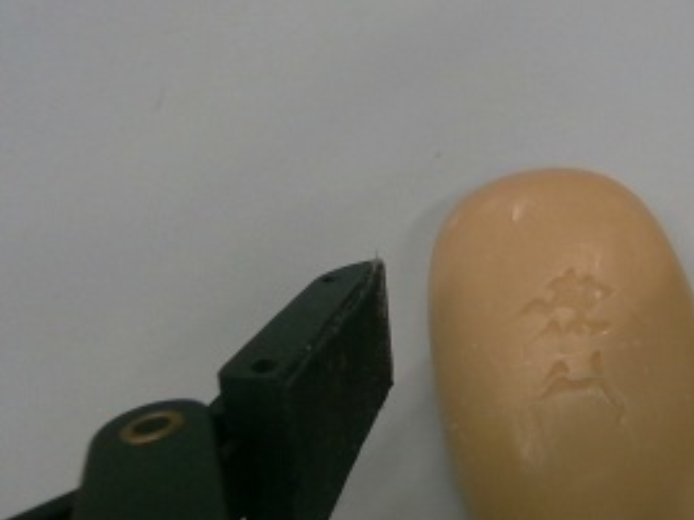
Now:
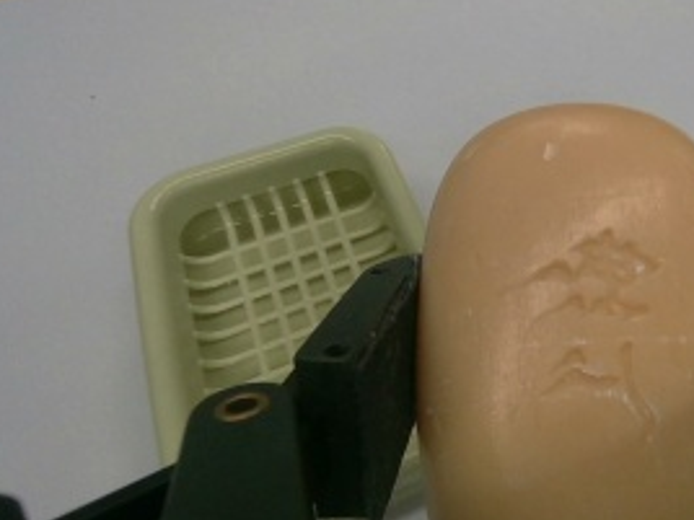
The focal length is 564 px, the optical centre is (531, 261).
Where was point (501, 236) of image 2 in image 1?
moved
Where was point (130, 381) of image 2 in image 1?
out of view
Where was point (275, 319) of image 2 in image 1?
out of view
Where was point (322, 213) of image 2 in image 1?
out of view
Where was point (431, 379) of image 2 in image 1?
moved
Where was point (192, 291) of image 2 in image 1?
out of view
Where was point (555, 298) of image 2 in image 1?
moved
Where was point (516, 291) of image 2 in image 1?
moved
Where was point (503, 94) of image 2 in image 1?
[31, 79]
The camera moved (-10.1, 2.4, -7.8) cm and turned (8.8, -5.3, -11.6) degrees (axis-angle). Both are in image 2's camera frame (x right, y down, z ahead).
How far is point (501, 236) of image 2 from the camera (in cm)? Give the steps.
In image 1: it moved, so can't triangulate
Depth by eye: about 8.2 cm
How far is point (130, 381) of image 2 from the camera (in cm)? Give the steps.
In image 1: out of view, so can't triangulate
Depth by eye: about 17.9 cm
